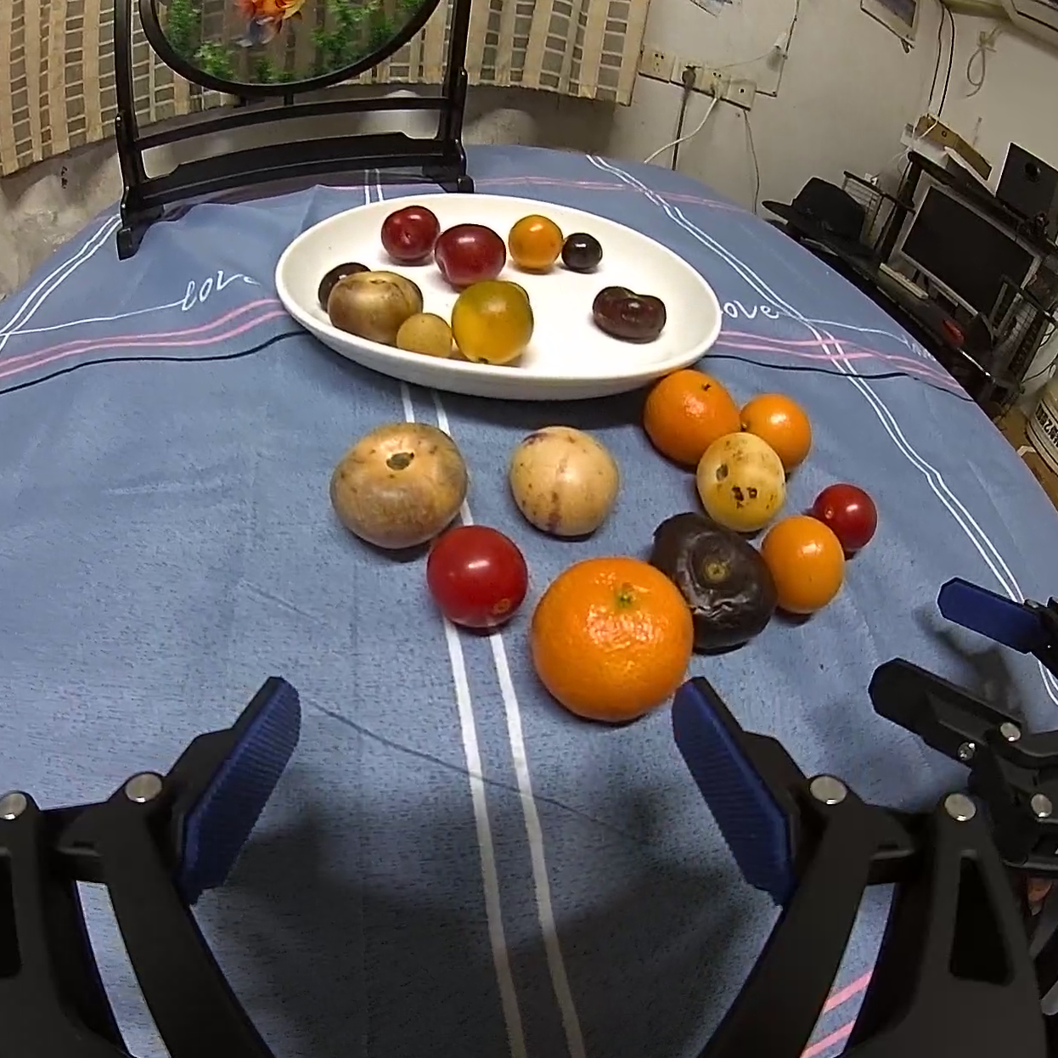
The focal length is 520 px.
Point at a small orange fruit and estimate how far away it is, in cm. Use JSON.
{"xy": [613, 622], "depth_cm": 12.6}
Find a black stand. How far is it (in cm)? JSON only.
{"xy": [439, 154], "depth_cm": 44.0}
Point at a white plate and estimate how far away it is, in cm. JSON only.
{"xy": [561, 293], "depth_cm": 29.7}
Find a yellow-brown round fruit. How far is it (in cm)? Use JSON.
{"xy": [491, 316], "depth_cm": 21.5}
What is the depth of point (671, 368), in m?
0.207
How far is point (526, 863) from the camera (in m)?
0.117
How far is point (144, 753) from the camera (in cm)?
12.0
